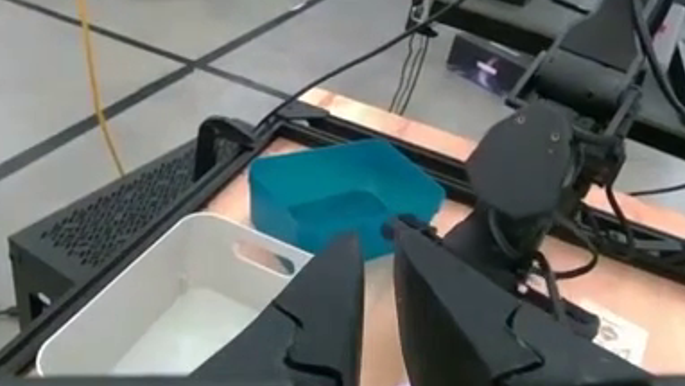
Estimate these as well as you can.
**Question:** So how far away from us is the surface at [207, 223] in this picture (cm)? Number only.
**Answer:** 49.1

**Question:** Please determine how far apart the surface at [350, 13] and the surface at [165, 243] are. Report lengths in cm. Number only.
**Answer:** 384.8

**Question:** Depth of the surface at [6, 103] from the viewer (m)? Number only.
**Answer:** 2.263

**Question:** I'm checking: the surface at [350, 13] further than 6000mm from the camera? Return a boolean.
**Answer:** False

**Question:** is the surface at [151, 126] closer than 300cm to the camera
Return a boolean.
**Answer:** True

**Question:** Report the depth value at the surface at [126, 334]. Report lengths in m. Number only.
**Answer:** 0.445

